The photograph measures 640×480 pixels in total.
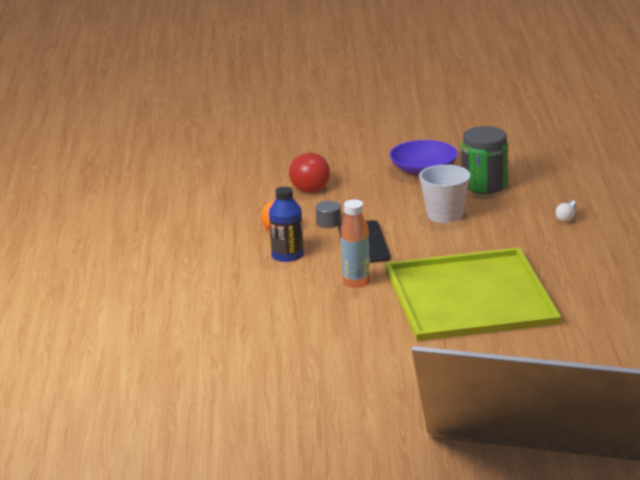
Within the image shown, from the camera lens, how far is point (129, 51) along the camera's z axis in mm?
4108

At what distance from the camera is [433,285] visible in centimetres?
303.3

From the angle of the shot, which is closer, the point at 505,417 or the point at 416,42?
the point at 505,417

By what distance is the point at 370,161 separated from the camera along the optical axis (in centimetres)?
350.5

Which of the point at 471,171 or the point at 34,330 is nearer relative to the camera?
the point at 34,330

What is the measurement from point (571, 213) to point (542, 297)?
0.962ft

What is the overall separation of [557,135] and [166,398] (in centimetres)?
117.3

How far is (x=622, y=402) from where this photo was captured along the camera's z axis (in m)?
2.445

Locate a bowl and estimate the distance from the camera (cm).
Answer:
[422,155], 349.6 cm

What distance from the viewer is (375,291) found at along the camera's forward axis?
3029 millimetres

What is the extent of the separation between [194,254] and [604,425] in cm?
94.4

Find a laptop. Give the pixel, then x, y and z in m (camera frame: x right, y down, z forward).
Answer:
(530,402), at (0.289, 0.223, 2.496)

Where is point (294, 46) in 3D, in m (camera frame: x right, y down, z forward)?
(-0.057, -0.436, 4.091)

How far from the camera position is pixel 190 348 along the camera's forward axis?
113.53 inches

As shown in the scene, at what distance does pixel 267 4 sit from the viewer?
435.7 centimetres

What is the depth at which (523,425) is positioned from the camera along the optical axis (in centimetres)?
254.4

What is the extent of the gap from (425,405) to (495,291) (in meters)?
0.487

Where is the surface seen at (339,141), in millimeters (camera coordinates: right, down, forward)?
(39, -195, 3599)

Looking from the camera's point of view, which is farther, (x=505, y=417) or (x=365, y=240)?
(x=365, y=240)
